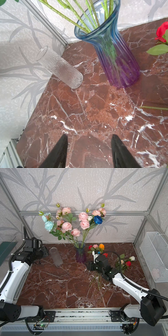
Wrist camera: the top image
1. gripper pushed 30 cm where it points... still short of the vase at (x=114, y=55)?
no
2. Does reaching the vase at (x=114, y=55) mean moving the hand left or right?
right
